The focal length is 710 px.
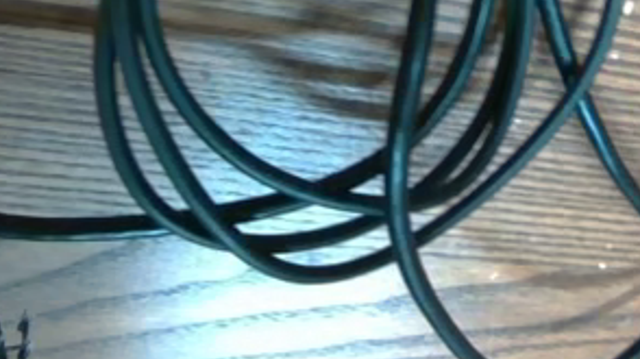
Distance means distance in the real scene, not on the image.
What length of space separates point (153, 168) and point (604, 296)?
137 mm

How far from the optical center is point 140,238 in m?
0.186

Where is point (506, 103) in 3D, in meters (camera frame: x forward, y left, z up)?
(0.154, -0.041, 0.017)

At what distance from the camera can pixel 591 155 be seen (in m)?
0.183

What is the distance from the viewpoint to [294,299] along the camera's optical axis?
0.665 feet

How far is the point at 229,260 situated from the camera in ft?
0.632

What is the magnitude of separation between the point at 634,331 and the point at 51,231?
17.3cm

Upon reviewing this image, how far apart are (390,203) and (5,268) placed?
0.110 m

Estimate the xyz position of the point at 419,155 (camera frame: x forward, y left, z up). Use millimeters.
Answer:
(179, -25, 6)

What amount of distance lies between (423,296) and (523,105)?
5.7 centimetres

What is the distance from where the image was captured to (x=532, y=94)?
0.562 ft

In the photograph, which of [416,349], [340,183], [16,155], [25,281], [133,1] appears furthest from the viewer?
[416,349]

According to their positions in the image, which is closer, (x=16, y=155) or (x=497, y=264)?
(x=16, y=155)

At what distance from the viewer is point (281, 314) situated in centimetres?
20.5

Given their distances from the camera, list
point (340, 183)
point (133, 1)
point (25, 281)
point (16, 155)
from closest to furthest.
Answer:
point (133, 1) < point (340, 183) < point (16, 155) < point (25, 281)

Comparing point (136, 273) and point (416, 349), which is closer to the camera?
point (136, 273)

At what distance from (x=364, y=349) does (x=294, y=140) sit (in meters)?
0.076

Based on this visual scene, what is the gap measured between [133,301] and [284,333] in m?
0.043

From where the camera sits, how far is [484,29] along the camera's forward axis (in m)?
0.149

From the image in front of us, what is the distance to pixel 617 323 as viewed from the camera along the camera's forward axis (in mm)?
220

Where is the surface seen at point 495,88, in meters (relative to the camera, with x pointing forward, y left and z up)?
(0.157, -0.040, 0.021)

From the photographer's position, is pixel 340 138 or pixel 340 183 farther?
pixel 340 138

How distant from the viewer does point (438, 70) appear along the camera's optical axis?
0.165 m
